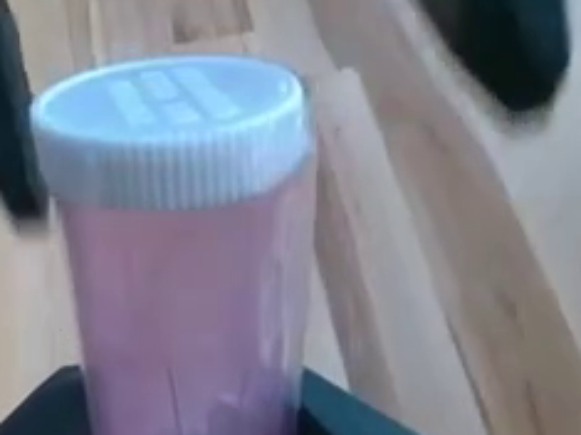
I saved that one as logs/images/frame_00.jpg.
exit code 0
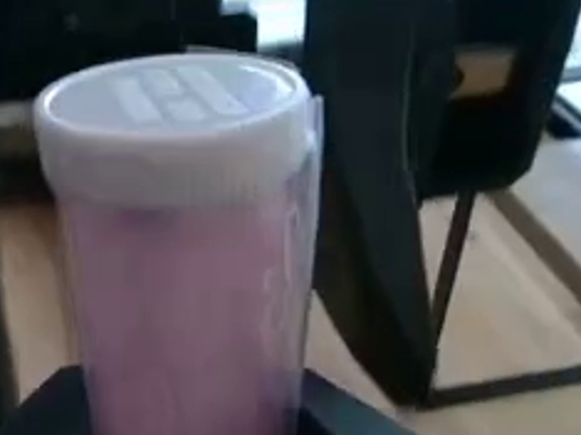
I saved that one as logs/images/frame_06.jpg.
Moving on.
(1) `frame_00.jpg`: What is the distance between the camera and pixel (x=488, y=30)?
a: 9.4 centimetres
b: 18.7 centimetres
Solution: a
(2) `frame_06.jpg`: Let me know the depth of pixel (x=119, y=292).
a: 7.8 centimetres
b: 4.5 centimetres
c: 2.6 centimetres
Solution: a
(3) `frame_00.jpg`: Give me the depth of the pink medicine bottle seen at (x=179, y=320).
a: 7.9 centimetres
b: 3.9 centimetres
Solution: a
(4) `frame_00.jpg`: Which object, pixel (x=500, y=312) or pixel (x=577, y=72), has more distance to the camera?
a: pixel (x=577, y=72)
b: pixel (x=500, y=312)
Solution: a
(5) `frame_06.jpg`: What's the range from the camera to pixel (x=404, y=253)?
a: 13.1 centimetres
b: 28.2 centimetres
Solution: a
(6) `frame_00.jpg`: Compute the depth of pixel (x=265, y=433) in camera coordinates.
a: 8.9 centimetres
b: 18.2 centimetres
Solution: a
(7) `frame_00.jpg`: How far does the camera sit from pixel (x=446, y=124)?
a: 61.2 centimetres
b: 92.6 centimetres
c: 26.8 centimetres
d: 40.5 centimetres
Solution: d
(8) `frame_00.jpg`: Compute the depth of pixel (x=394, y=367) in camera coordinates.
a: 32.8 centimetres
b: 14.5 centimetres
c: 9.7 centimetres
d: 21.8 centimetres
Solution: a
